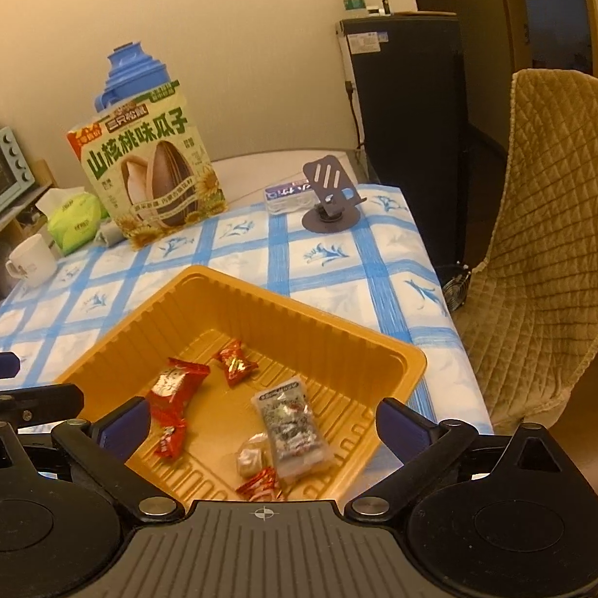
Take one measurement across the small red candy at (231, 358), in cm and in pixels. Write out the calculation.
Real size ≈ 3.8 cm
Endpoints: (223, 347), (246, 378)
Apparent size = sqrt((246 - 223)^2 + (378 - 347)^2) = 39 px
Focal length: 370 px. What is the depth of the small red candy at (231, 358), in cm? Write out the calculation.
Depth = focal length * real size / apparent size = 370 * 3.8 / 39 = 36.1 cm
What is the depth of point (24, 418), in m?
0.139
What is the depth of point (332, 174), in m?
0.468
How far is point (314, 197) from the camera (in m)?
0.549
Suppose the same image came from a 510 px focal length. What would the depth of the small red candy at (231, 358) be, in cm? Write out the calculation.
Depth = focal length * real size / apparent size = 510 * 3.8 / 39 = 49.7 cm
